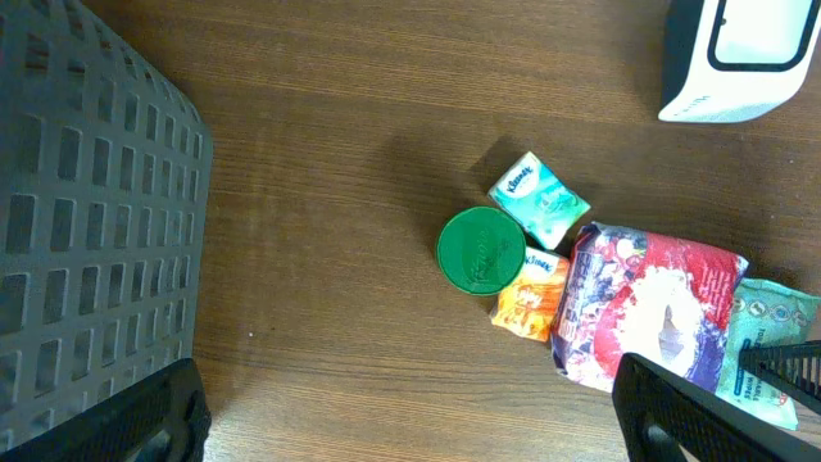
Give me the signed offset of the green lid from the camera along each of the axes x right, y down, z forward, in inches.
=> (2.0, 0.5, 12.2)
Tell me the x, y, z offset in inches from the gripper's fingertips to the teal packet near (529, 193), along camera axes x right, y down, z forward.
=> (4.0, -2.7, 10.4)
